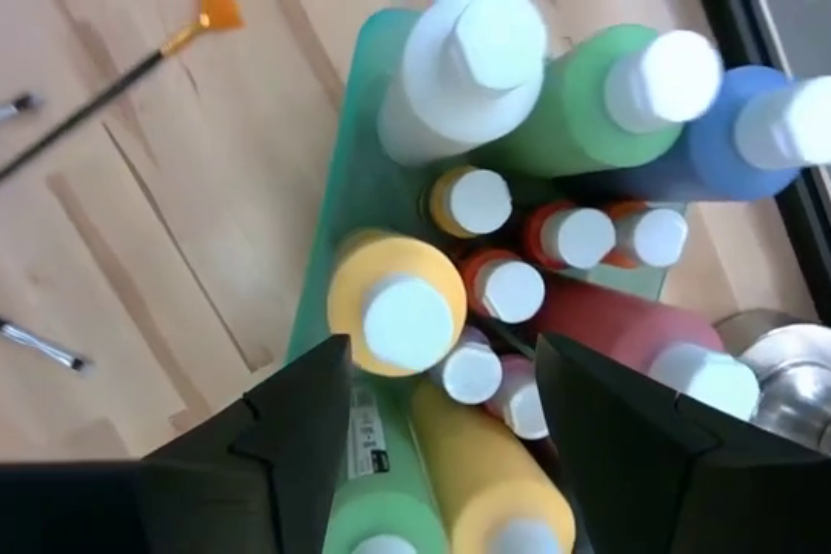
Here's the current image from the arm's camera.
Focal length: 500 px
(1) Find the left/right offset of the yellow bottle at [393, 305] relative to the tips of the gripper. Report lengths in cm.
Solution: Left by 1.6 centimetres.
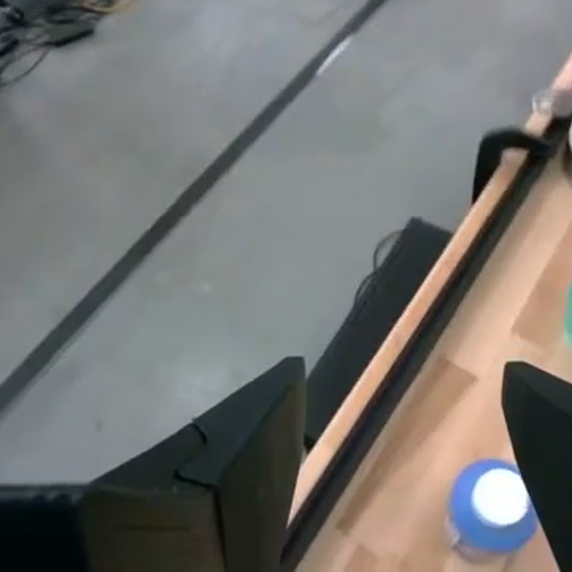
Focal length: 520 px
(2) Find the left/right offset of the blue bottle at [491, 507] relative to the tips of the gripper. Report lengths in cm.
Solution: Right by 5.8 centimetres.
